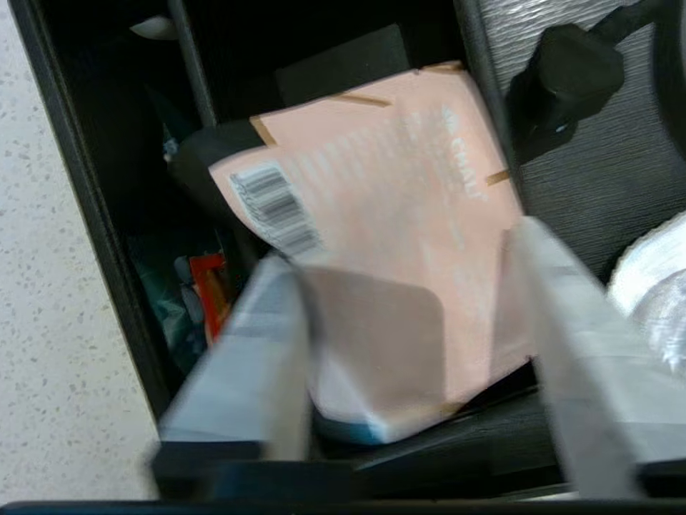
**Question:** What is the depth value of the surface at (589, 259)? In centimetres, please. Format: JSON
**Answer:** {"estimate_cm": 20}

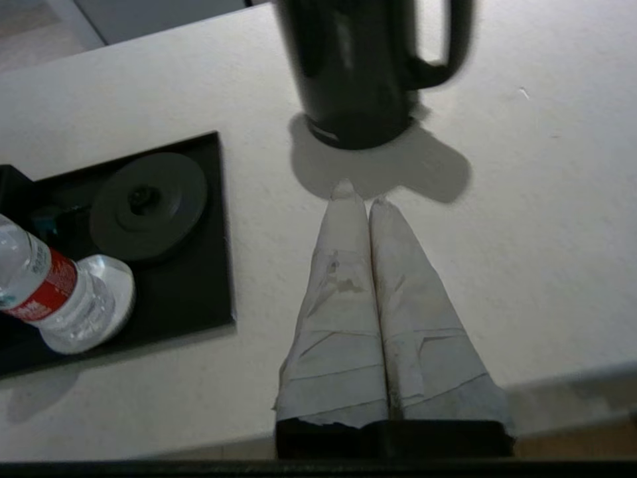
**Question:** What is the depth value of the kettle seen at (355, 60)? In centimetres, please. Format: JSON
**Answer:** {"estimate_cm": 36}

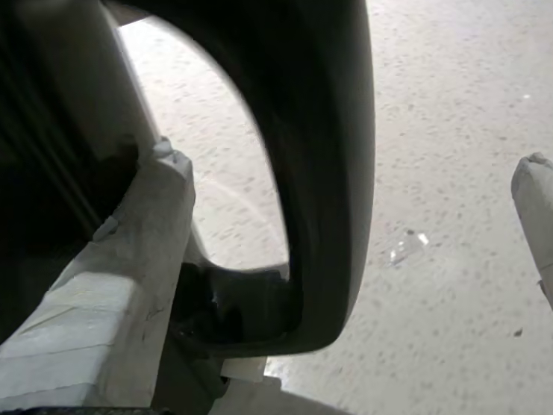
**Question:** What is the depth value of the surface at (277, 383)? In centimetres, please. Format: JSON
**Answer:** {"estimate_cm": 22}

